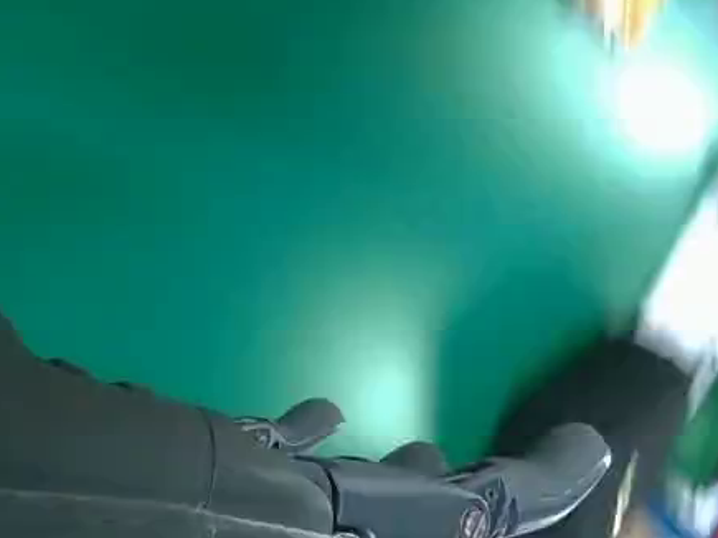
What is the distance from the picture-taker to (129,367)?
1.081 feet

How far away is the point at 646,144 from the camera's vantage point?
585mm

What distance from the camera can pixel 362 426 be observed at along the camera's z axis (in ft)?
1.616

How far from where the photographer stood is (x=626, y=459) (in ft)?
2.150

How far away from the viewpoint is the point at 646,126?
22.32 inches

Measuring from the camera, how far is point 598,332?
72.6 cm

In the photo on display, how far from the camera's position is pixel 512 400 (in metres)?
0.655

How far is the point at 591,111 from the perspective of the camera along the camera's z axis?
0.496 m

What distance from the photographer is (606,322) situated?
731mm
